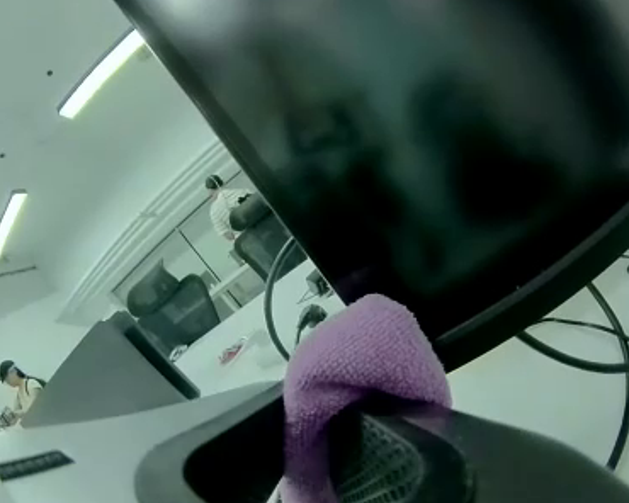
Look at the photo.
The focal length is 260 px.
What's the as-the-crow-flies distance from the spot at pixel (179, 128) to the spot at pixel (223, 170)? [feet] A rough figure will do. Format: JSON
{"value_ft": 3}
What is the depth value of the spot at pixel (175, 237)? [feet] A rough figure will do. Format: JSON
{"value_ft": 12}
Find the real distance, not the image one, between the spot at pixel (79, 155) and the spot at pixel (99, 146). [feet] A rough figure will do. Format: JSON
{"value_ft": 1}
How far from the camera would you say the spot at pixel (179, 128) is? [feet] A rough figure will do. Format: JSON
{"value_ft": 10}
Distance of the spot at pixel (175, 237) relative to the spot at pixel (215, 163)? [feet] A rough figure will do. Format: JSON
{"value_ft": 5}
